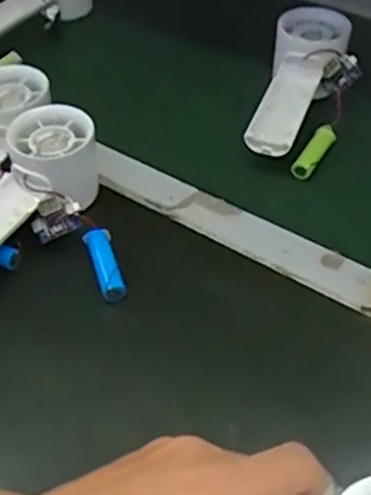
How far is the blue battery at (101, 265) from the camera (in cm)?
41.1
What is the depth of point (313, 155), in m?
0.488
